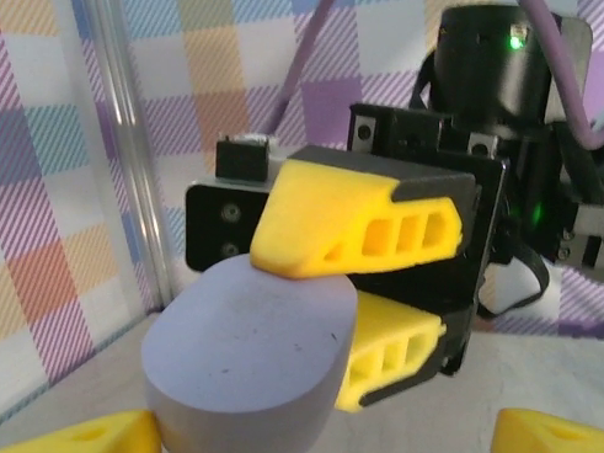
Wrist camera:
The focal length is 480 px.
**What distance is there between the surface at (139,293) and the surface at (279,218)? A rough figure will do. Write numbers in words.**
Seventy-seven centimetres.

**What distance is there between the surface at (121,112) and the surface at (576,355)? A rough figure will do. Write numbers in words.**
Seventy-three centimetres.

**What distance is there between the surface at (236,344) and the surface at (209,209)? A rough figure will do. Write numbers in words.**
Twelve centimetres.

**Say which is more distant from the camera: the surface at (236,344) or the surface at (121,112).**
The surface at (121,112).

